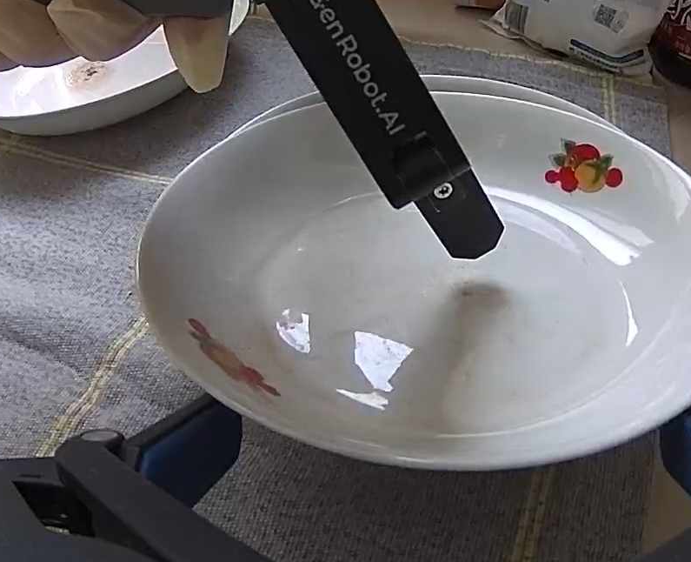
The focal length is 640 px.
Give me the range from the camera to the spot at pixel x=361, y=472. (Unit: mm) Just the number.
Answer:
185
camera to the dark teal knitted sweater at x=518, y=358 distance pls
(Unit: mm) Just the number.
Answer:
dark teal knitted sweater not found
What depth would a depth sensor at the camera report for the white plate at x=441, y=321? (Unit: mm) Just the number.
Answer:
174
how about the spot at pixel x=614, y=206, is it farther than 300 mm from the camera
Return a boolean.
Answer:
false
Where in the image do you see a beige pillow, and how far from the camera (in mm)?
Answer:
not in frame
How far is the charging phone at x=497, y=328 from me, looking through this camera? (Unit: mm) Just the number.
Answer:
not in frame
